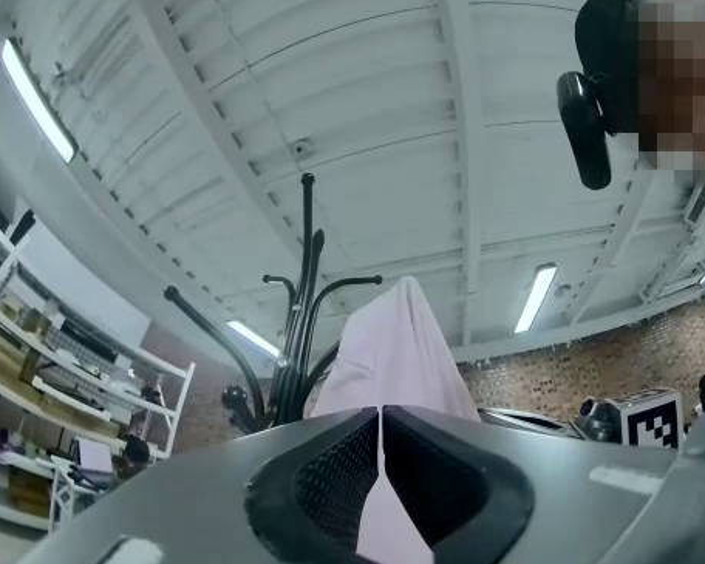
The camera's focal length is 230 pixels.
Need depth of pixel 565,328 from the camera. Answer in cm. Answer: 254 cm
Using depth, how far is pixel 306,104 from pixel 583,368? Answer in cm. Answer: 412 cm
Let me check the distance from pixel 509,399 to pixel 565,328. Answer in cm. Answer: 137 cm
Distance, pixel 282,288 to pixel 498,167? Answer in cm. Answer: 233 cm
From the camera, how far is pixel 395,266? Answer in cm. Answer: 220 cm
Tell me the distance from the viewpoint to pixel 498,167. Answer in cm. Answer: 136 cm
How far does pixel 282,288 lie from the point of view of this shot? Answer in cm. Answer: 256 cm
